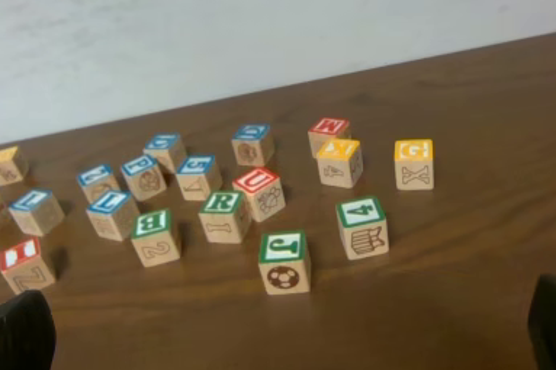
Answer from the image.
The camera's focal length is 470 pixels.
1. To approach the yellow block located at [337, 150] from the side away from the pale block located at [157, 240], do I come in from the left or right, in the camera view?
Right
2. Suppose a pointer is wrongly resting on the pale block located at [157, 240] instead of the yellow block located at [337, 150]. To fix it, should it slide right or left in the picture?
Right
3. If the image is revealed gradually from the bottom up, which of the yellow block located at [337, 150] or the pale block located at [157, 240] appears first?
The pale block
